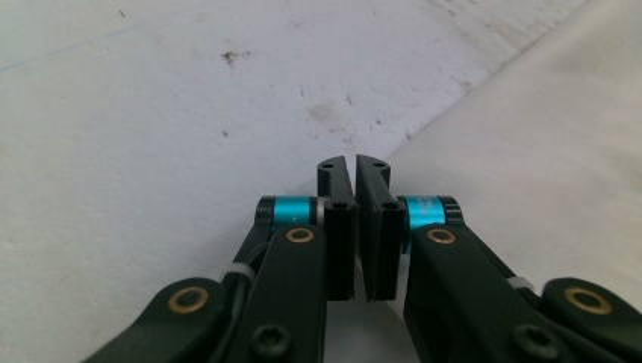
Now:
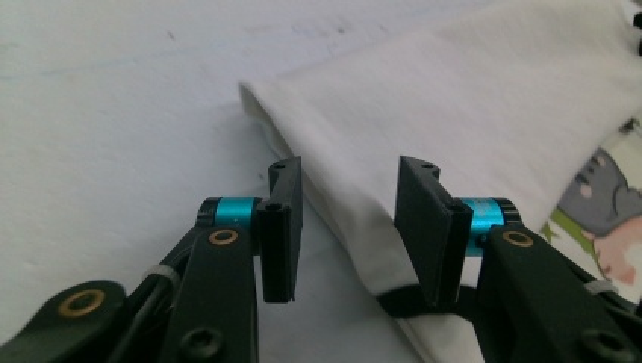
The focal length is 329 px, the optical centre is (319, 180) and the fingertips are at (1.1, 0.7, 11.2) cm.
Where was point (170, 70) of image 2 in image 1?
[124, 47]
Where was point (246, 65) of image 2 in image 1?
[201, 30]
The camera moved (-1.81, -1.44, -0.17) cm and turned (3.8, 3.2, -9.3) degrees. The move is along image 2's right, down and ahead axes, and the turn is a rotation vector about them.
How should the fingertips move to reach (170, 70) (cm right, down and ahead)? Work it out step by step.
Same point in image 1: (124, 47)
Lens distortion: small
With the camera's turn undone = (124, 47) rotated by (-3.8, -3.2, 9.3) degrees = (127, 37)
Parallax in x = 127 − 170 = -43 px
Pixels from centre = 127 − 319 = -192 px
Depth = (focal length × move right − pixels from centre × move ahead) / parallax = (329 × (-1.81) − (-192) × (-0.17)) / (-43) = (-595.49 − 32.64) / (-43) = -628.13 / (-43) = 14.6 cm
Right of the camera = (x − centre x) × depth / focal length = (170 − 319) × 14.6 / 329 = -6.6 cm
Down from the camera = (y − centre y) × depth / focal length = (70 − 180) × 14.6 / 329 = -4.9 cm
Offset = (right, down, depth) − fingertips = (-6.6, -4.9, 14.6) − (1.1, 0.7, 11.2) = (-7.7, -5.6, 3.4) cm
Would the fingertips close on that exact spot? no
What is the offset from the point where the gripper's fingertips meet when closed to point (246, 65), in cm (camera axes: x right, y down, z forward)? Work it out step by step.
Same point in image 1: (201, 30)
Lens distortion: small
With the camera's turn undone = (201, 30) rotated by (-3.8, -3.2, 9.3) degrees = (208, 35)
Parallax in x = 208 − 246 = -38 px
Pixels from centre = 208 − 319 = -111 px
Depth = (focal length × move right − pixels from centre × move ahead) / parallax = (329 × (-1.81) − (-111) × (-0.17)) / (-38) = (-595.49 − 18.87) / (-38) = -614.36 / (-38) = 16.2 cm
Right of the camera = (x − centre x) × depth / focal length = (246 − 319) × 16.2 / 329 = -3.6 cm
Down from the camera = (y − centre y) × depth / focal length = (65 − 180) × 16.2 / 329 = -5.7 cm
Offset = (right, down, depth) − fingertips = (-3.6, -5.7, 16.2) − (1.1, 0.7, 11.2) = (-4.7, -6.4, 5.0) cm
Would the fingertips close on that exact spot? no
